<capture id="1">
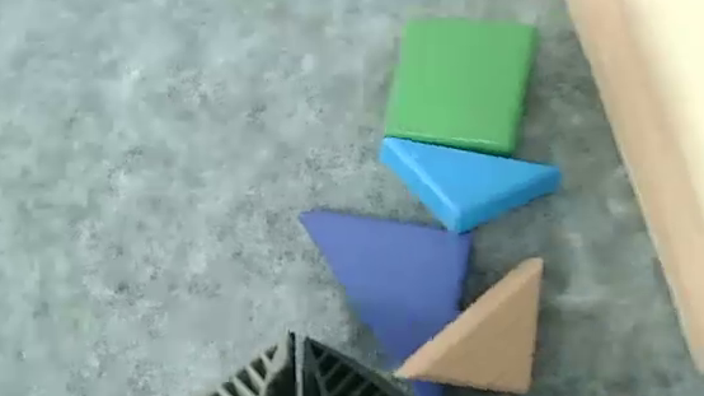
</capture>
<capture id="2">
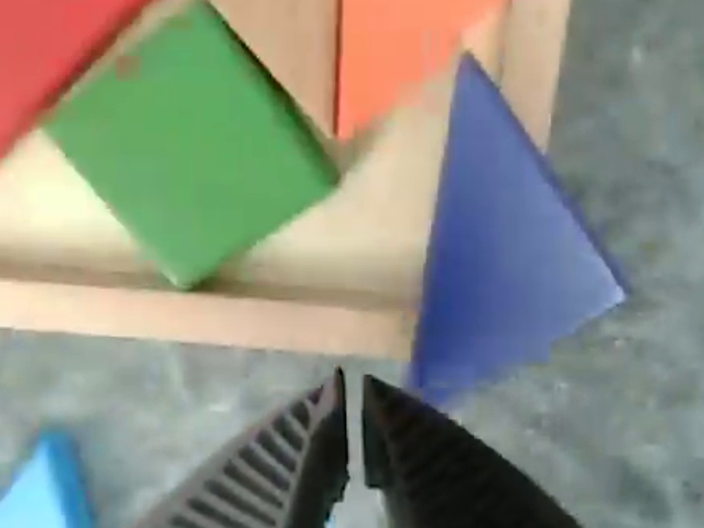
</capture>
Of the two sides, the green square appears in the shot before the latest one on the right.
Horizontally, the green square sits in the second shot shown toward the left.
